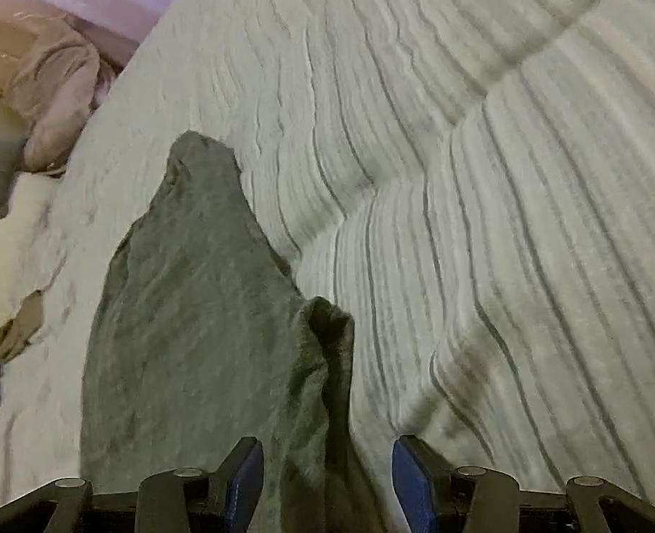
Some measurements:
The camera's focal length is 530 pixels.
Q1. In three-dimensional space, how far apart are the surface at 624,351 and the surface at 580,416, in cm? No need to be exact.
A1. 2 cm

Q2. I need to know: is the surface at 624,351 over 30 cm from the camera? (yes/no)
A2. No

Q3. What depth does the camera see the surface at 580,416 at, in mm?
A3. 110 mm

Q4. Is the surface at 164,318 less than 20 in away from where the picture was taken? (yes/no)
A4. Yes

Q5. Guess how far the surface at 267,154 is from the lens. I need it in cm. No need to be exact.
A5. 34 cm

